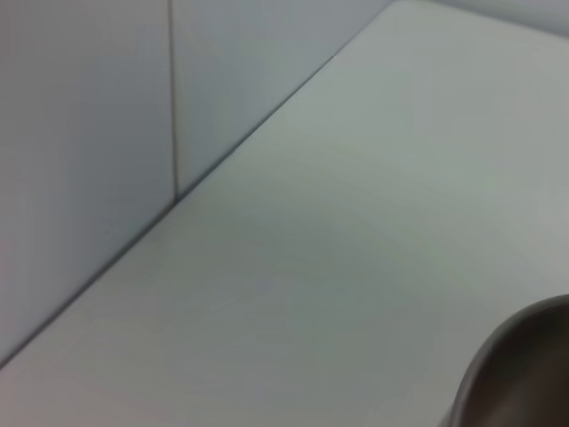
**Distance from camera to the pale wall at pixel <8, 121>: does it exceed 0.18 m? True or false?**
True.

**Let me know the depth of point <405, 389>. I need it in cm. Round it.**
41 cm.

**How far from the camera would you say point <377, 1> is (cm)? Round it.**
71 cm.

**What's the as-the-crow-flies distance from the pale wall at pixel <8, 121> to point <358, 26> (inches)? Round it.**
17 in.

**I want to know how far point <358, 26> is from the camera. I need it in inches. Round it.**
27 in.

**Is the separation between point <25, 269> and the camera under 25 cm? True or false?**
False.

